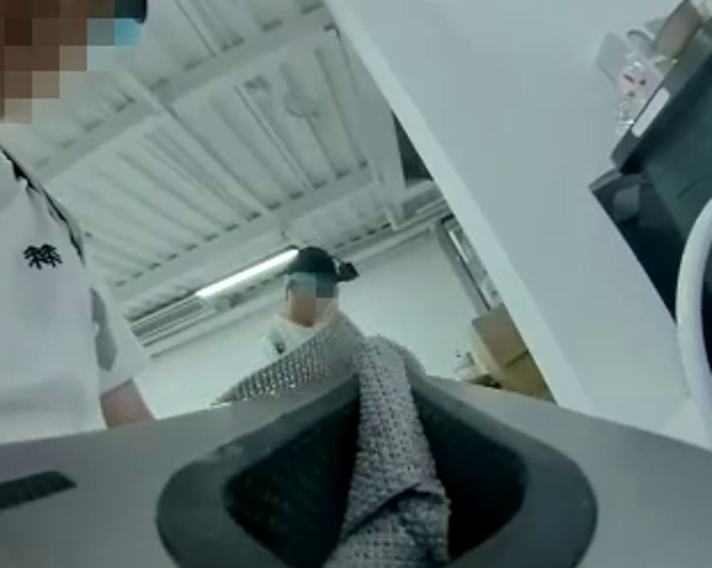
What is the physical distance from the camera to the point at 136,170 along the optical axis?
2116 millimetres

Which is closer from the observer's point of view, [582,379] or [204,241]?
[582,379]

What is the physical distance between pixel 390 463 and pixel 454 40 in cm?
99.8

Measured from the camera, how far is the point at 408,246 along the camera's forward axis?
3.770 m

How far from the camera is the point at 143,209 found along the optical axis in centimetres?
251.8

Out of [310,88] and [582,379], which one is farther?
[310,88]

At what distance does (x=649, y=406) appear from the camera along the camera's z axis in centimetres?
51.4

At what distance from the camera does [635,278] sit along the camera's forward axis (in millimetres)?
559

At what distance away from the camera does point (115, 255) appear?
9.547 ft

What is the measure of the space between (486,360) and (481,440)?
6.128ft

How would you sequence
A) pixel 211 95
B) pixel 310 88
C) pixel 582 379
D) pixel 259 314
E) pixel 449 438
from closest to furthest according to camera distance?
pixel 449 438 < pixel 582 379 < pixel 211 95 < pixel 310 88 < pixel 259 314

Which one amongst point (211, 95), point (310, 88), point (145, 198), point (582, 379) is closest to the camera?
point (582, 379)

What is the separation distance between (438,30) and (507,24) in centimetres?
161.8

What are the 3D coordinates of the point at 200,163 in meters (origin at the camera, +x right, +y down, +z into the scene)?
(-1.155, -0.836, 2.321)

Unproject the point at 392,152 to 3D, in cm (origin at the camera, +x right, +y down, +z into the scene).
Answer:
(29.4, -107.5, 267.0)

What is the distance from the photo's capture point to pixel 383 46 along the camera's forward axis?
0.794 metres

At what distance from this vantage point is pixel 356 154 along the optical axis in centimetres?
291.7

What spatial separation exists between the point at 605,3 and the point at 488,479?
123.20 inches

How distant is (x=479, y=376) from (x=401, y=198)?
2155 millimetres

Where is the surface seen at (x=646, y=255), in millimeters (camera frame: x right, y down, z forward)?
(847, -47, 815)

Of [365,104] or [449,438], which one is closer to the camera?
[449,438]

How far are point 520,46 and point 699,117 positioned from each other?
1.853 m

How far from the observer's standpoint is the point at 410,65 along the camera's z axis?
2.503 feet
